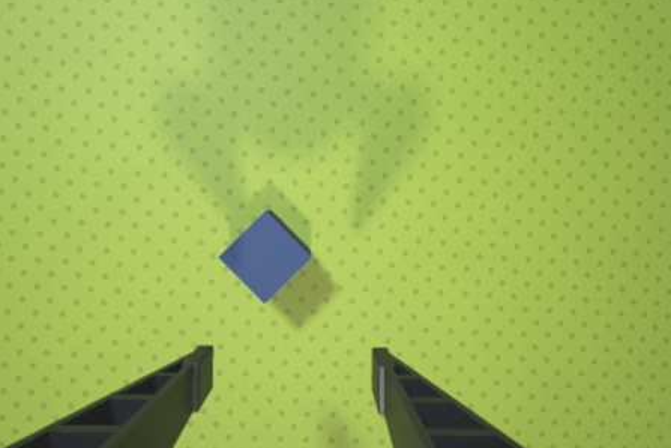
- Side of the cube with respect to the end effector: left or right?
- left
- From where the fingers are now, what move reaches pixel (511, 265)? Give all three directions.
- 0.146 m right; 0.021 m up; 0.118 m forward
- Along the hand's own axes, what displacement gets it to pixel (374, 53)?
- 0.048 m right; 0.169 m up; 0.112 m forward
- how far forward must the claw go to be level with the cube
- 0.072 m
